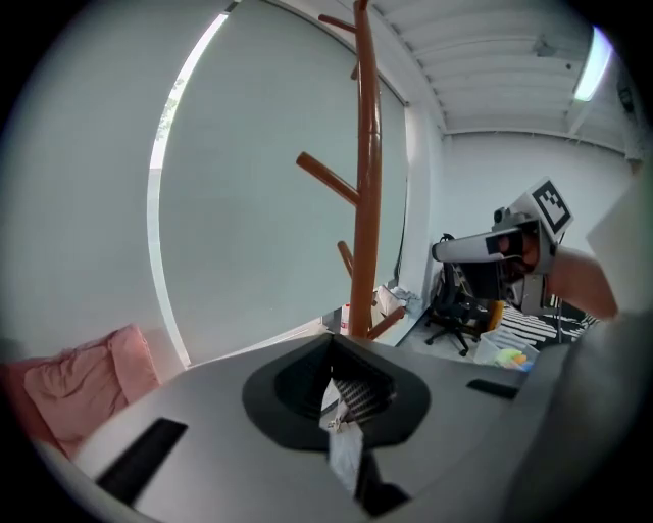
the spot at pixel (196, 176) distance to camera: 356 mm
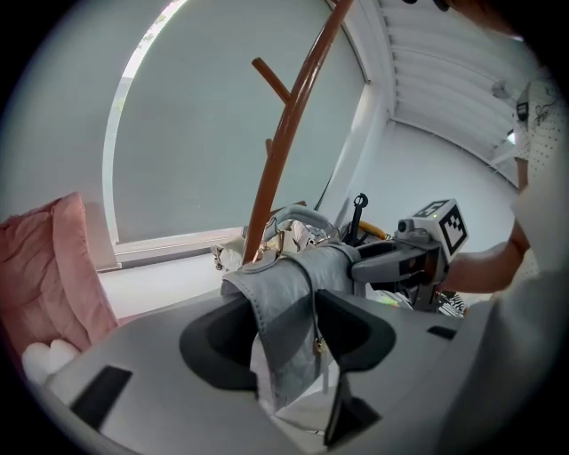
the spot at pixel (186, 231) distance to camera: 570 mm
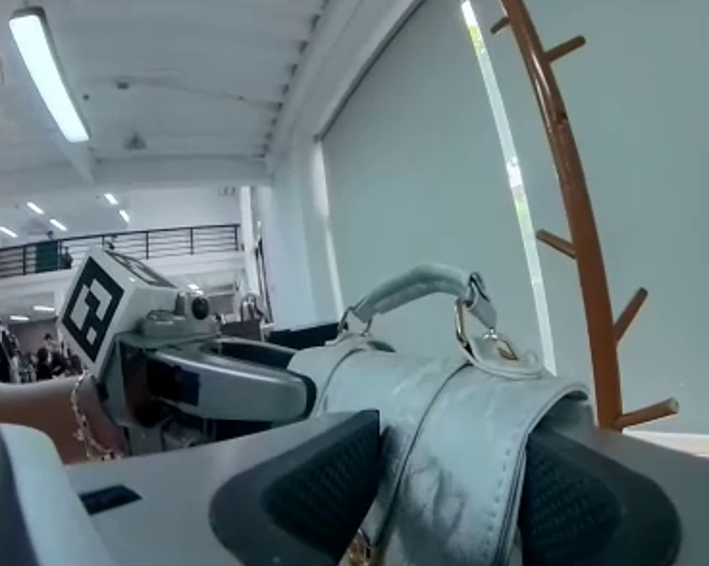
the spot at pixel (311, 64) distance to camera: 1830 mm
